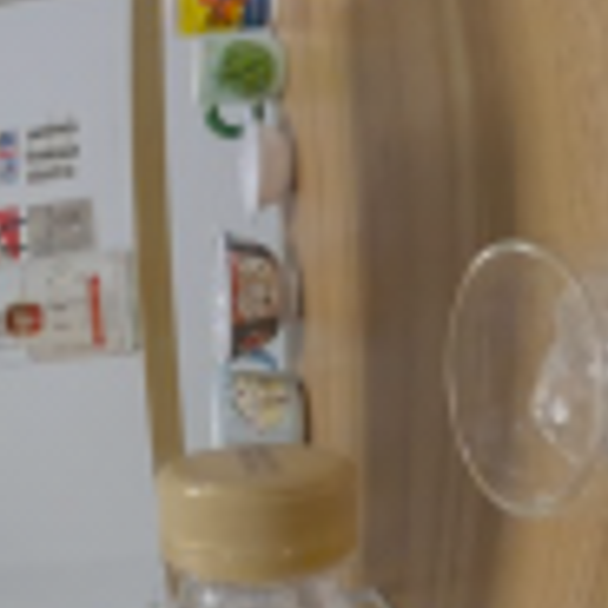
Input: camera to the spot at (228,128) distance pls
[cm] Just the number.
Output: 65.5
Input: Which one is closer to the lens, the spot at (393,393) or the spot at (565,446), in this image?
Output: spot at (565,446)
Input: distance camera the spot at (115,545)
[cm] Just the number.
Output: 195.3
Input: What's the distance to the spot at (287,201) from the camera position in cm? Just the number.
Output: 66.1
Input: Is the spot at (3,373) out past 100 centimeters from the camera? Answer yes or no.
Output: yes
Input: How far does the spot at (3,373) sit from the spot at (565,446) in cm? Just the number.
Output: 204.4
Input: Depth to the spot at (56,135), please. [cm] Just the number.
Output: 185.3
